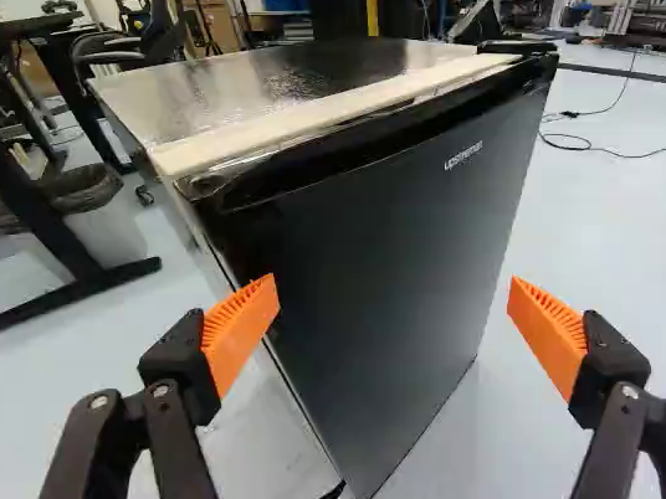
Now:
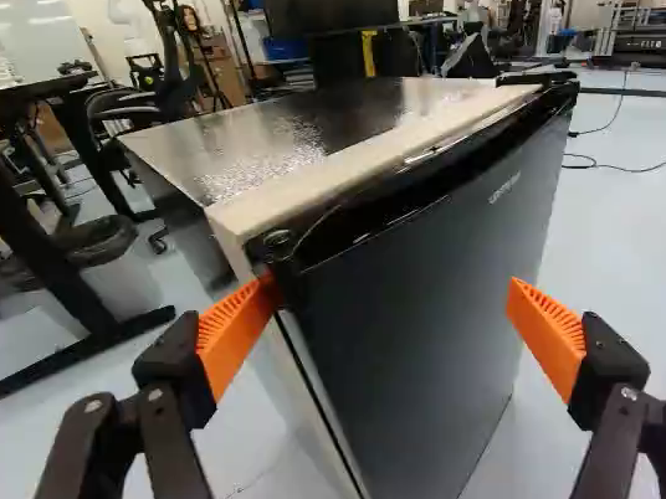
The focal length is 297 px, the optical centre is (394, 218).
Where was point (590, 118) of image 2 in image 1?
[593, 99]
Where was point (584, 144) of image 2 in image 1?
[582, 125]
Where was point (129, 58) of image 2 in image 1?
[119, 0]
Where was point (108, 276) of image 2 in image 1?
[93, 224]
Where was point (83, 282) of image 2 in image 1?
[68, 228]
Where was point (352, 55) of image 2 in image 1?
[354, 11]
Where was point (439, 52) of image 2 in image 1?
[447, 16]
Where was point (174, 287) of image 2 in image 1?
[159, 240]
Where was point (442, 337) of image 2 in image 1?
[393, 293]
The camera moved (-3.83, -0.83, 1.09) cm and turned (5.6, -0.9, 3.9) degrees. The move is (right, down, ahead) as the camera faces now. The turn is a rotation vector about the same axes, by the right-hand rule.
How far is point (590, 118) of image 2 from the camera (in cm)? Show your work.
Same point in image 1: (593, 99)
Lens distortion: small
Corrected for the turn = (593, 99) rotated by (-5.6, 0.9, -3.9) degrees = (585, 118)
Parallax in x = 585 - 590 = -5 px, too small to triangulate
Estimated depth: about 286.4 cm
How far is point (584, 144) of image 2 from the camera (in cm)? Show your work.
Same point in image 1: (582, 125)
Lens distortion: small
Corrected for the turn = (582, 125) rotated by (-5.6, 0.9, -3.9) degrees = (578, 143)
Parallax in x = 578 - 584 = -6 px, too small to triangulate
Estimated depth: about 234.1 cm
